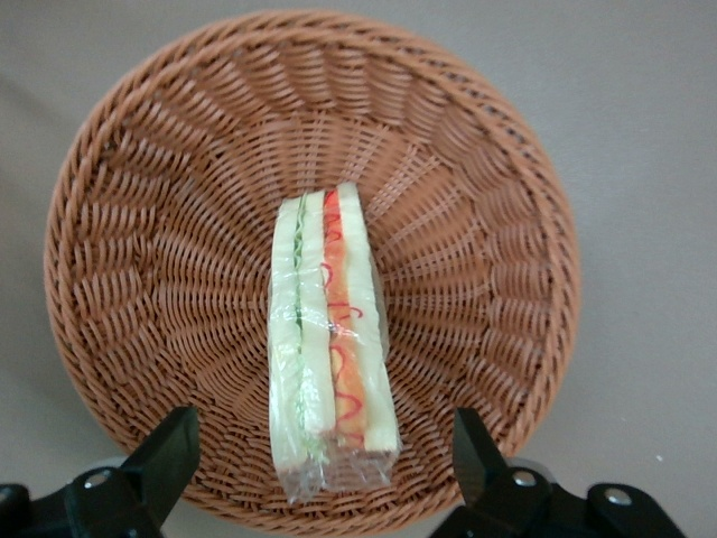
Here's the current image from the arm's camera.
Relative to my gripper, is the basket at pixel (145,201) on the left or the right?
My answer: left.
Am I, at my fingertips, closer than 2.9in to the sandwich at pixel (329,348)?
Yep
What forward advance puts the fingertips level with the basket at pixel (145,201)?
117mm forward.
